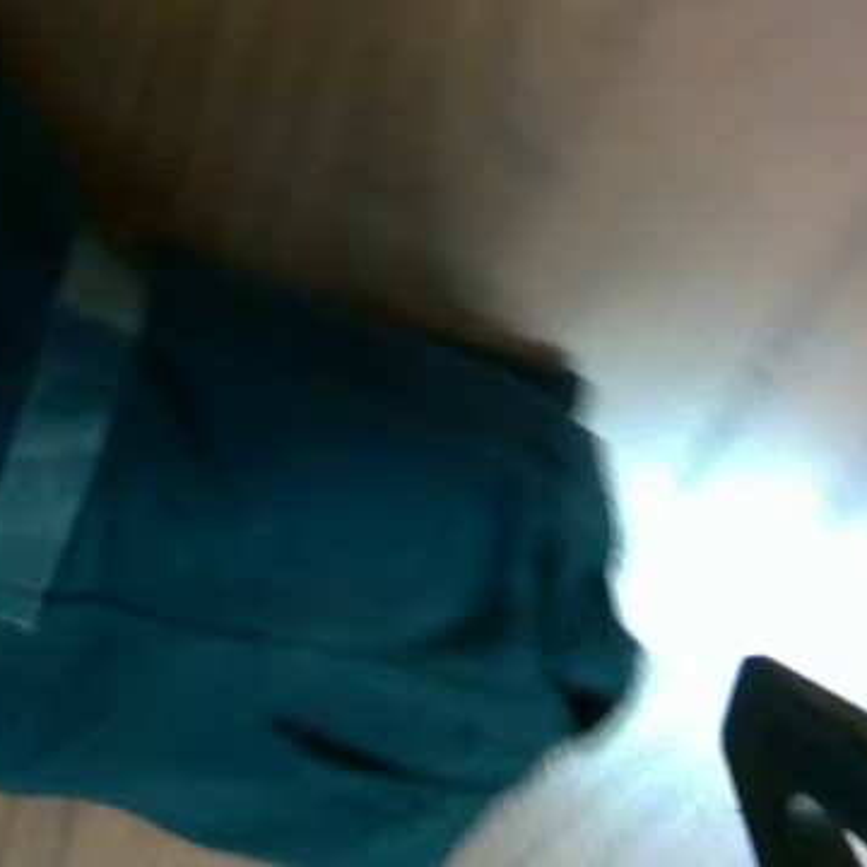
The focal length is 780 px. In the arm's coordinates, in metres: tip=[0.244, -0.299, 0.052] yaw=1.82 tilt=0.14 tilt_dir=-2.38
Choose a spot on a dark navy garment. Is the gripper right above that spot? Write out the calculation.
Dark navy garment: at (319, 649)
Where the gripper would land: (355, 593)
Gap right in the image ≈ -0.006 m
Gap up in the image ≈ -0.011 m
Image right, in the arm's axes = (cos(yaw), sin(yaw)) = (cos(1.82), sin(1.82)) = (-0.247, 0.969)
Image up, in the arm's axes = (-sin(yaw), cos(yaw)) = (-0.969, -0.247)
Move = gap right · image right + gap up · image up = -0.006 · (-0.247, 0.969) + (-0.011) · (-0.969, -0.247) = (0.012, -0.003) m
Goal = tip + move = (0.244, -0.299) + (0.012, -0.003) = (0.256, -0.302) m
Distance to move = √(0.012² + (-0.003)²) = 0.012 m
Lined up (within 0.02 m)? 0.012 < 0.02, so yes
